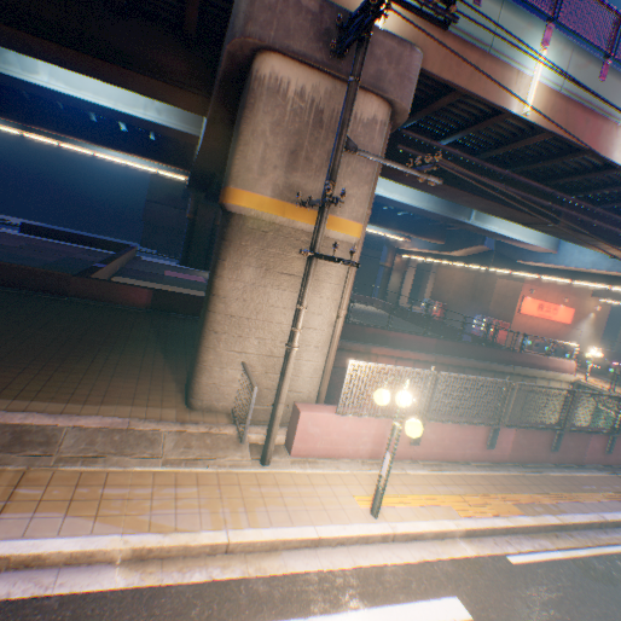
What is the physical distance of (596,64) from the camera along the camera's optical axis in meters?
11.1

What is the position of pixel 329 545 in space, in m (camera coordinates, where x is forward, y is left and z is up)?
(6.16, -0.30, -3.63)

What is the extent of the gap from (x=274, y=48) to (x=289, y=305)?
5297 mm

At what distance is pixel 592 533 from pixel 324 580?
6.42m

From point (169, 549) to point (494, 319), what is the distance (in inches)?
1381

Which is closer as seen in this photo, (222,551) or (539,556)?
(222,551)

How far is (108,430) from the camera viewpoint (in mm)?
7173

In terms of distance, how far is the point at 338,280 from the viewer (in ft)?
30.3

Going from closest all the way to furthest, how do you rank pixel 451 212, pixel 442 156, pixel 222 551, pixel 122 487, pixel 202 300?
pixel 222 551
pixel 122 487
pixel 442 156
pixel 202 300
pixel 451 212

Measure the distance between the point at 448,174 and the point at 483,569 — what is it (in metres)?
12.4

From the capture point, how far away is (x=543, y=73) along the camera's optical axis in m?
10.6

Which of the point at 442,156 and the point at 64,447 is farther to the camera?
the point at 442,156

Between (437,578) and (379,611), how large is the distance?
1.32 metres

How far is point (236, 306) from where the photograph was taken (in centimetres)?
854

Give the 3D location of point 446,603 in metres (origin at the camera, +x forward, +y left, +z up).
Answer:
(5.63, -1.94, -4.14)

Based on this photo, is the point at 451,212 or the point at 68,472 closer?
the point at 68,472

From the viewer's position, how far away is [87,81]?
14.5m

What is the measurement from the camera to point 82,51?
9.98m

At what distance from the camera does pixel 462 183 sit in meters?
14.5

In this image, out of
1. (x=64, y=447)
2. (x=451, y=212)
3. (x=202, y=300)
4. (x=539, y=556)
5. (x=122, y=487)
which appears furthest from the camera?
(x=451, y=212)

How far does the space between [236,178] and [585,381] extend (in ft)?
90.8

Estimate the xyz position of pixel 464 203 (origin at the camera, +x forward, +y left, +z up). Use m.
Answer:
(16.60, -6.78, 4.72)

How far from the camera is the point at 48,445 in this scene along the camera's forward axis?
21.5 feet
